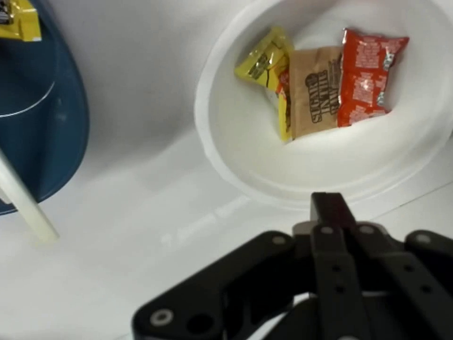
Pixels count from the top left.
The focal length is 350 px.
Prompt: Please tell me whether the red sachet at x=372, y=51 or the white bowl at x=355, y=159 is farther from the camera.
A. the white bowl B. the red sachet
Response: A

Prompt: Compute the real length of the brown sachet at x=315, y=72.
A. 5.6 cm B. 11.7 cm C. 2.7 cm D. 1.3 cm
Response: A

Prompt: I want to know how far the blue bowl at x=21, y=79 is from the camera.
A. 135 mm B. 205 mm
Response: B

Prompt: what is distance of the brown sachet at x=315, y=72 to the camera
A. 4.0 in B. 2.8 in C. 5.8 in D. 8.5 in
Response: D

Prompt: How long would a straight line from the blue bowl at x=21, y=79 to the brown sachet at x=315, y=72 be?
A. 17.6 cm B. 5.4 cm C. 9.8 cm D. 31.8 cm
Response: A

